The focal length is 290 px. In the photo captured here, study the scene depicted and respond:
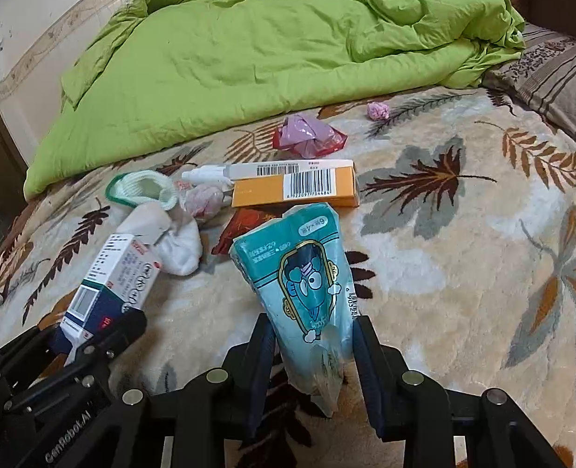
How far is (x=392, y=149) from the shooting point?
0.301 meters

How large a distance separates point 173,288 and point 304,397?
0.147m

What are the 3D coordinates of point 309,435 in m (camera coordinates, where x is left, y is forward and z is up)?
(-0.009, 0.119, -0.102)

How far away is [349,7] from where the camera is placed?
45.5 centimetres

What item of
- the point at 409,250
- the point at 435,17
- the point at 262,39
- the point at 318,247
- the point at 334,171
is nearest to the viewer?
the point at 318,247

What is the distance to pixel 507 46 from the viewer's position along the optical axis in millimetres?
323

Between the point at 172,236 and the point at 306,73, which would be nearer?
the point at 172,236

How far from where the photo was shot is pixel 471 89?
395 millimetres

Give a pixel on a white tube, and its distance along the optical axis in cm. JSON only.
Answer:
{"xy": [207, 174], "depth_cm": 31.7}

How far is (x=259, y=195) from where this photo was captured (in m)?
0.235

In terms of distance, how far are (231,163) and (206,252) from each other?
0.163 meters

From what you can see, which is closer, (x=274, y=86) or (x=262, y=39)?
(x=274, y=86)

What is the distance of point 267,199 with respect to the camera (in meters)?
0.232

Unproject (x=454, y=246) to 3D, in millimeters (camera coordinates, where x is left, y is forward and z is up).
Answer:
(-122, 185, -8)

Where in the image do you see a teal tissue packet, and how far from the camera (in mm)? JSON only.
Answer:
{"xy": [302, 276], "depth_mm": 112}

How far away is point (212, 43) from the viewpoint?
49.3 centimetres

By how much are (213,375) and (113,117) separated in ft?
2.059

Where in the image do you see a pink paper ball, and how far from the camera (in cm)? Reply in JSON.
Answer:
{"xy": [377, 111], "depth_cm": 36.0}

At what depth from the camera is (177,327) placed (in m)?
0.196

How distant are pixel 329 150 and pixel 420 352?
0.805 feet

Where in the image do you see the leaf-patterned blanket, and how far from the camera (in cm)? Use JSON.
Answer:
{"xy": [479, 253], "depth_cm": 17.3}

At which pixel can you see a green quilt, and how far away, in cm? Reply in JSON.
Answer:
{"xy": [270, 34], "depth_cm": 48.7}

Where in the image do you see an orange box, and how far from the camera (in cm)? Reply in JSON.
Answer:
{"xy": [298, 190], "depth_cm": 22.5}
